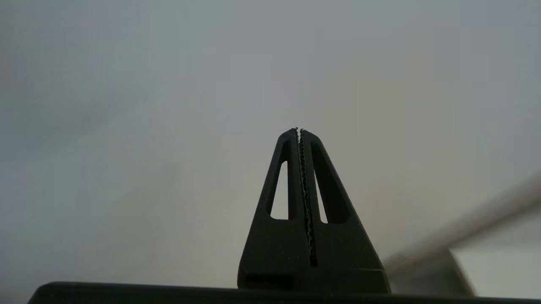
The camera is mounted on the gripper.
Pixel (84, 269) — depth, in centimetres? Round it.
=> 41 cm
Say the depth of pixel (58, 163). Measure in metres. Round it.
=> 0.24 m
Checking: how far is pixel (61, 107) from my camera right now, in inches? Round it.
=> 8 in
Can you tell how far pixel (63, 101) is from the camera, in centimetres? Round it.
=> 19 cm
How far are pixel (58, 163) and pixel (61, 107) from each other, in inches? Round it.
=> 3 in
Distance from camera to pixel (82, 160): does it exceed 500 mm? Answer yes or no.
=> no
